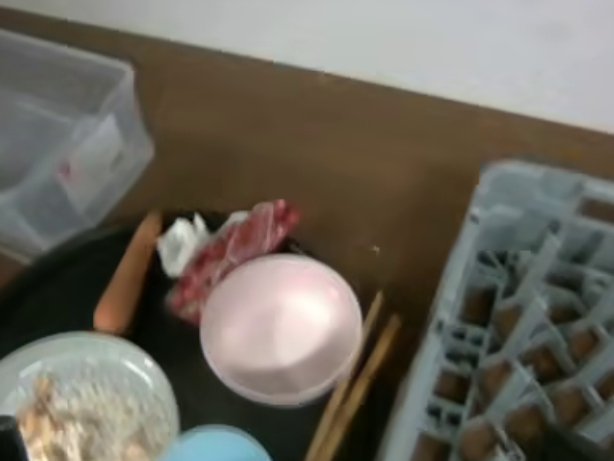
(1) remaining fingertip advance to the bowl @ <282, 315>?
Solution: 12.2 inches
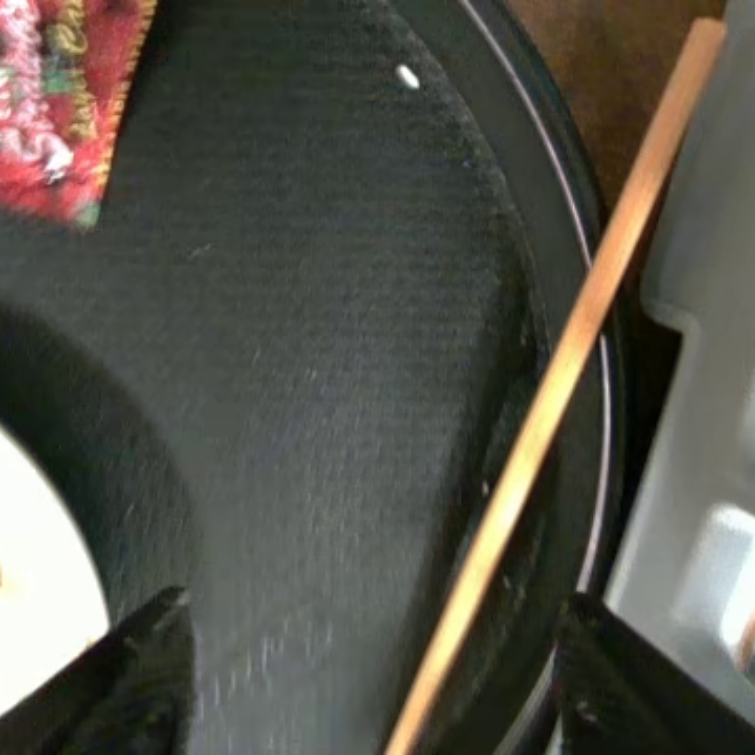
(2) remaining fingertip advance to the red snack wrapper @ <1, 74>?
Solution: 3.7 inches
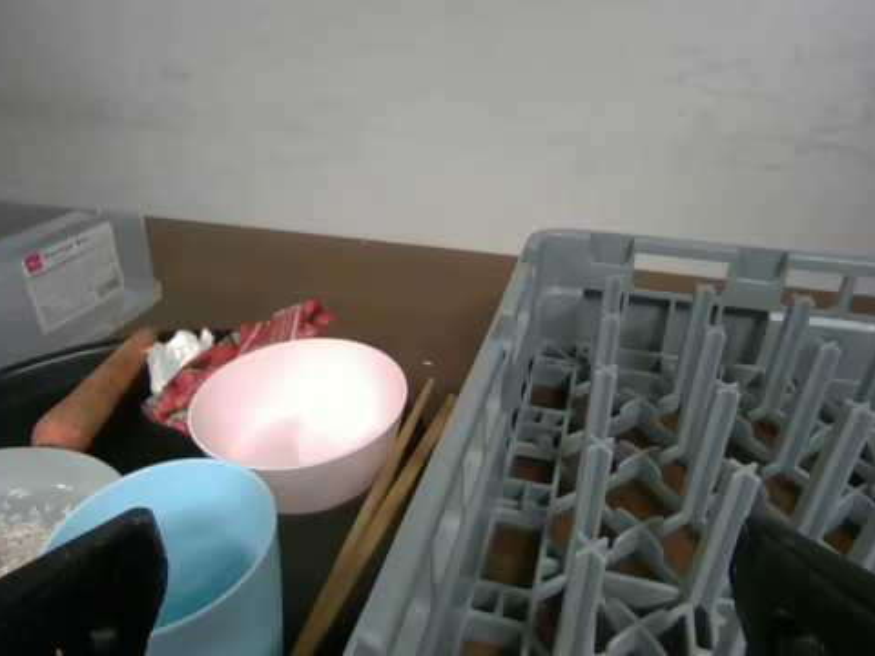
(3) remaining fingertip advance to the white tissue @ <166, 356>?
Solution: 11.6 inches
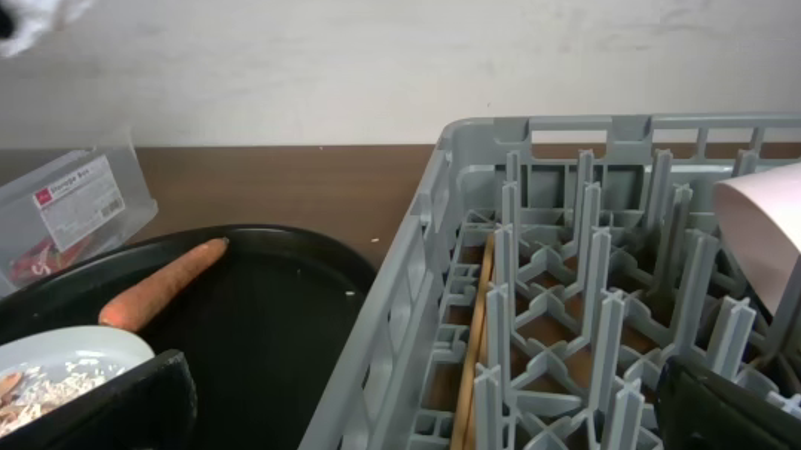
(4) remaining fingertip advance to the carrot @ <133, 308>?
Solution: 8.7 inches
